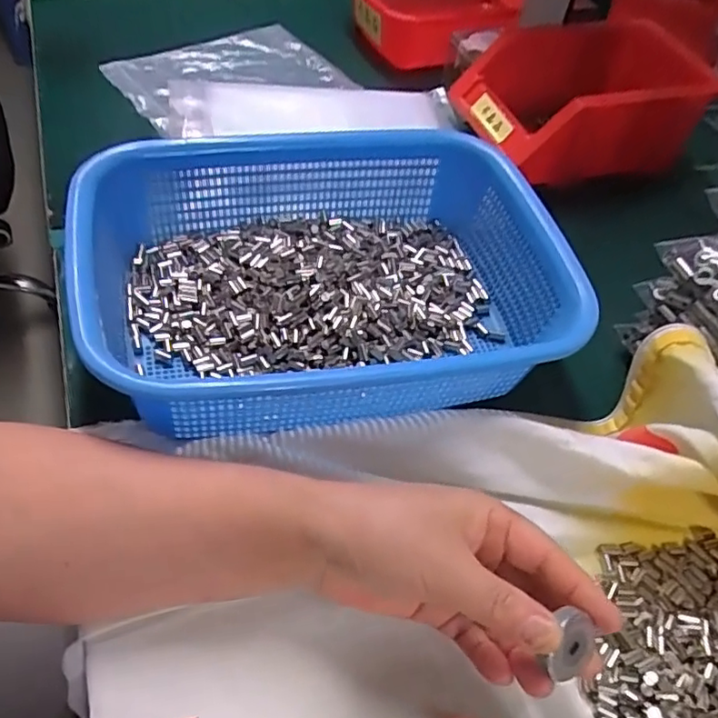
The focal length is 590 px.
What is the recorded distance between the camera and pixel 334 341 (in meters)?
0.383

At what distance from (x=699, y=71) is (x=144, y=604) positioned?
0.635 m

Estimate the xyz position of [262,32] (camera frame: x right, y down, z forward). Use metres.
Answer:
(-0.104, -0.337, 0.663)

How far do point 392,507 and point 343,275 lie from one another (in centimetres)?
19.9

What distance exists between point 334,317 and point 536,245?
5.33 inches

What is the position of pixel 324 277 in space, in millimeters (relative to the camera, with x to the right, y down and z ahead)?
(-25, -52, 406)

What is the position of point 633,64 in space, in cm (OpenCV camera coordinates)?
(23.4, -24.9, 56.3)

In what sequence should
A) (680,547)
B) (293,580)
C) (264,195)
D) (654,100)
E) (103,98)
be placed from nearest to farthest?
(293,580) → (680,547) → (264,195) → (654,100) → (103,98)

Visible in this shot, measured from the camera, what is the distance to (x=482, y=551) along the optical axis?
25.8 centimetres

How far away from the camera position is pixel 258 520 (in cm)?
25.2

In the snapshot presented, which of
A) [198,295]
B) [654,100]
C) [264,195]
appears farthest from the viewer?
[654,100]

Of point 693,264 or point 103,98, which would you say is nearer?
point 693,264

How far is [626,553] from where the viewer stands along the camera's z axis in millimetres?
332

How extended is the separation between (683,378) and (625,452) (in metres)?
0.049

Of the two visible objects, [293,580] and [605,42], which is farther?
[605,42]

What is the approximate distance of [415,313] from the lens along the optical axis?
1.348 feet

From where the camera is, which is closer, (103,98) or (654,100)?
(654,100)

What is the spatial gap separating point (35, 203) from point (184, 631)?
1.383 meters

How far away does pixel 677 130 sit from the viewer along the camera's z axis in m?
0.534

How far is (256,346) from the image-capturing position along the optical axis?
0.374 m

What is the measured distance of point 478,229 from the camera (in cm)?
45.5

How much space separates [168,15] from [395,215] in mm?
475

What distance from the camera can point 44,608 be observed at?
24.7cm
